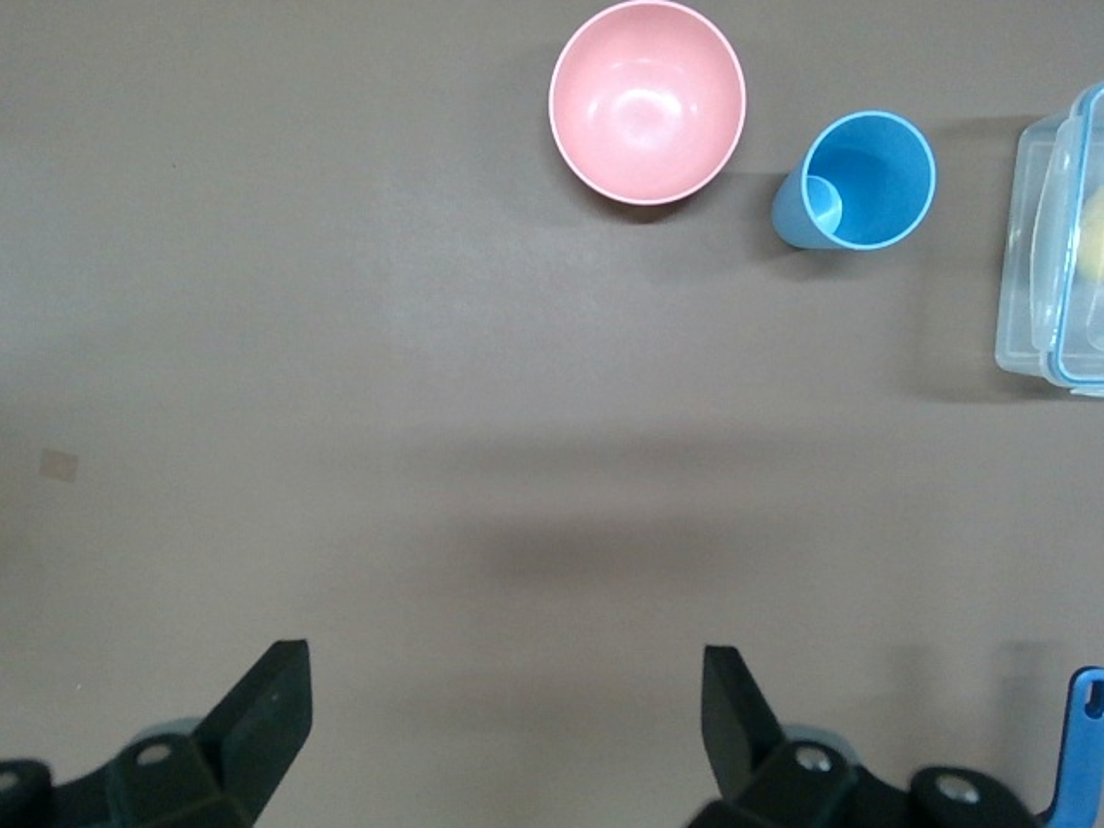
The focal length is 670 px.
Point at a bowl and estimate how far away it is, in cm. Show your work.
Pixel: (646, 95)
Endpoints: (549, 102), (744, 102)
Apparent size = 744 - 549 = 195 px
Real size ~ 13.4 cm
Depth = focal length * real size / apparent size = 670 * 13.4 / 195 = 46.0 cm
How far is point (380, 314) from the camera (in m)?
0.527
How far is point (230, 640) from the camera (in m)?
0.563
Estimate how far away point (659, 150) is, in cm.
49.5
